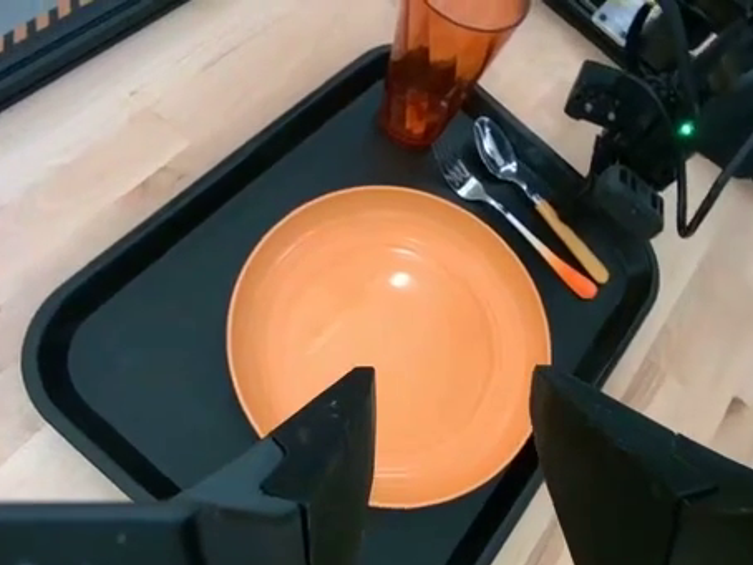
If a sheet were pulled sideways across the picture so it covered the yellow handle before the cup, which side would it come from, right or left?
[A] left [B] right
B

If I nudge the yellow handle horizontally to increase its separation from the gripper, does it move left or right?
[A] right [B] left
A

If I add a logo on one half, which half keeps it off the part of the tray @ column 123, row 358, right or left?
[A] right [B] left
A

